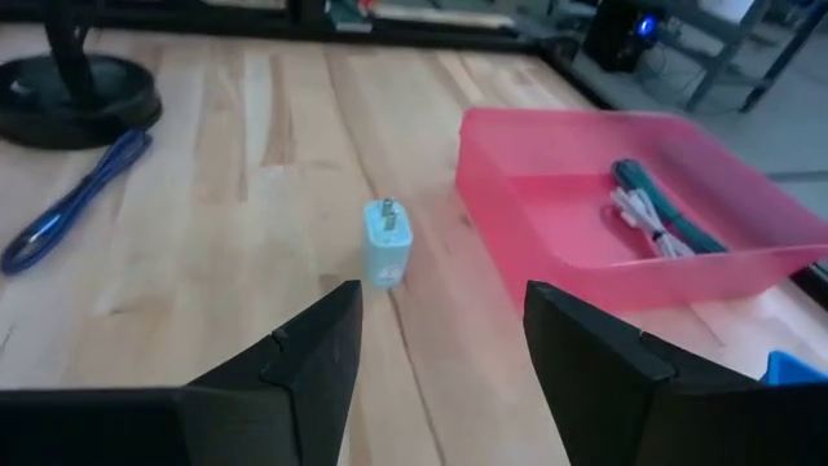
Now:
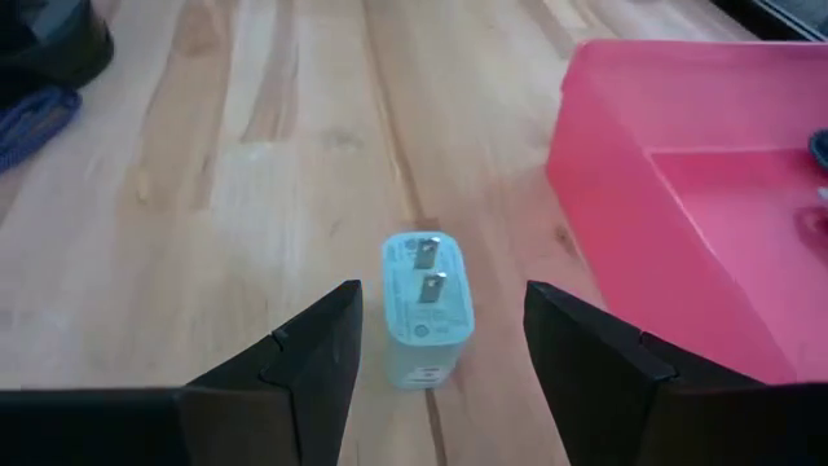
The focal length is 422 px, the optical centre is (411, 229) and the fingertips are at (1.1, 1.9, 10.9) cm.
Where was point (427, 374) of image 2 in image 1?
[389, 273]
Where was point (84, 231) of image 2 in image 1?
[172, 216]
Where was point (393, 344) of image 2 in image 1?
[373, 249]
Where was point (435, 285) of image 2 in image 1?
[392, 220]
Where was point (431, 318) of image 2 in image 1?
[391, 236]
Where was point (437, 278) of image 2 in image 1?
[393, 215]
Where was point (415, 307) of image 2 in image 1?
[383, 232]
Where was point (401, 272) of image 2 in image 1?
[374, 218]
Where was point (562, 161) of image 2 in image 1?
[463, 179]
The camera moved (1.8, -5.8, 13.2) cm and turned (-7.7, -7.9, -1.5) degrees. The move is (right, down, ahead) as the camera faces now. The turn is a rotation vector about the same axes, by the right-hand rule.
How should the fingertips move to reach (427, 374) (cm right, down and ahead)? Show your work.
Same point in image 1: (389, 273)
Lens distortion: small
Corrected for the turn = (389, 273) rotated by (7.7, 7.9, 1.5) degrees = (447, 216)
Shift in y = 216 − 374 = -158 px
Pixels from centre = 216 − 229 = -13 px
Depth = (focal length × move down − pixels from centre × move ahead) / shift = (422 × (-5.8) − (-13) × 13.2) / (-158) = (-2447.6 − (-171.6)) / (-158) = -2276 / (-158) = 14.4 cm
Right of the camera = (x − centre x) × depth / focal length = (427 − 411) × 14.4 / 422 = 0.5 cm
Down from the camera = (y − centre y) × depth / focal length = (374 − 229) × 14.4 / 422 = 4.9 cm
Offset = (right, down, depth) − fingertips = (0.5, 4.9, 14.4) − (1.1, 1.9, 10.9) = (-0.6, 3.0, 3.5) cm
Between the fingers? no
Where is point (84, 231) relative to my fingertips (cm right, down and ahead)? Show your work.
Same point in image 1: (172, 216)
Lens distortion: small
Corrected for the turn = (172, 216) rotated by (7.7, 7.9, 1.5) degrees = (242, 156)
Shift in x = 242 − 84 = 158 px
Pixels from centre = 242 − 411 = -169 px
Depth = (focal length × move right − pixels from centre × move ahead) / shift = (422 × 1.8 − (-169) × 13.2) / 158 = (759.6 − (-2230.8)) / 158 = 2990.4 / 158 = 18.9 cm
Right of the camera ≈ -14.8 cm
Down from the camera ≈ 0.1 cm
Offset = (right, down, depth) − fingertips = (-14.8, 0.1, 18.9) − (1.1, 1.9, 10.9) = (-15.9, -1.8, 8.0) cm
Between the fingers? no
